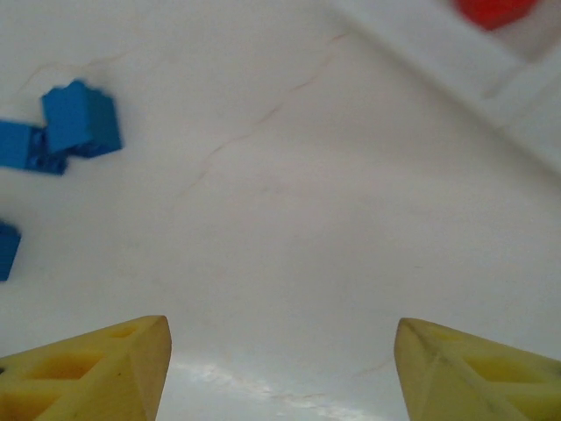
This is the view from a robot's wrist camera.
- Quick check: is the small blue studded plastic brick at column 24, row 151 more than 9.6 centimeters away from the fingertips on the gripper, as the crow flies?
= yes
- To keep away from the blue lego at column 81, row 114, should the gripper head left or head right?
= right
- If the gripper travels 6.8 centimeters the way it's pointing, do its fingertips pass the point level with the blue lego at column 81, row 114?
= no
